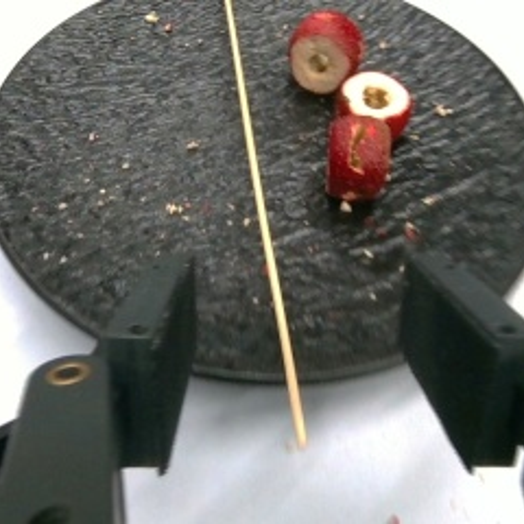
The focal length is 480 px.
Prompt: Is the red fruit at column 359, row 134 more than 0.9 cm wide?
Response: Yep

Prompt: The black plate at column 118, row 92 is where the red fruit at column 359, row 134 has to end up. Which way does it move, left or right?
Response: left

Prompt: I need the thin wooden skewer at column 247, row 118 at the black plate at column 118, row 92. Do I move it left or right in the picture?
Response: left

